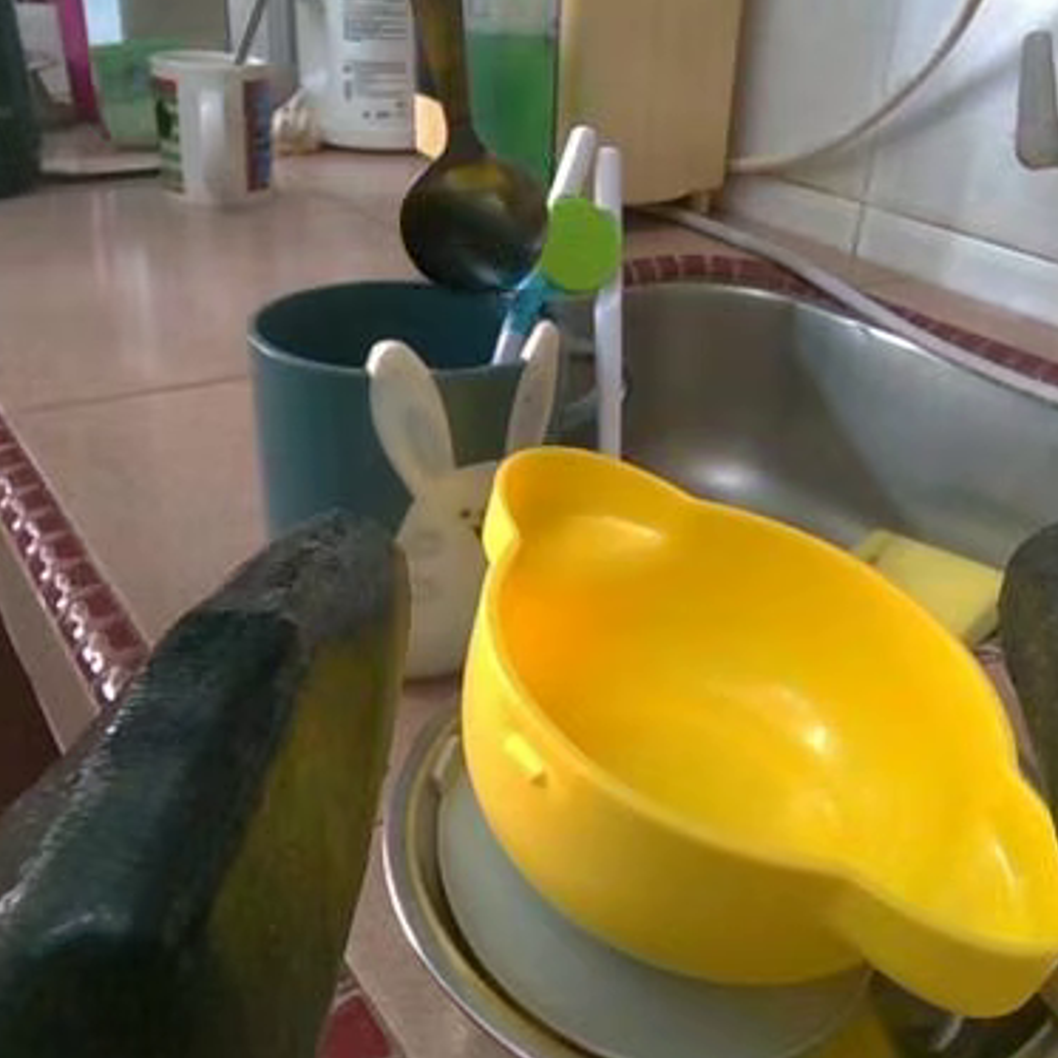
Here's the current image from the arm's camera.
Input: If we want the yellow sponge and the cup less likely to touch, which way should the cup be nudged sideways in the picture, left or right?
A: left
B: right
Output: A
Input: For someone standing across from the camera and looking straight back at it, is the yellow sponge to the right or left of the cup?
A: left
B: right
Output: A
Input: If the arm drove the camera straight at either of the mug or the cup at the same speed, which would leave more time to stop before impact?
A: the cup
B: the mug
Output: A
Input: With a gradient filter shading the lower part of the frame, which of the yellow sponge or the cup receives heavier shading?
A: the cup
B: the yellow sponge
Output: B
Input: Sorting items by how far they are from the camera, farthest first, does the mug come after the cup?
A: yes
B: no
Output: A
Input: Suppose the image is cut down the middle and the two halves trade places. Would the yellow bowl at <736, 755> then sit in the right-hand half?
A: yes
B: no
Output: B
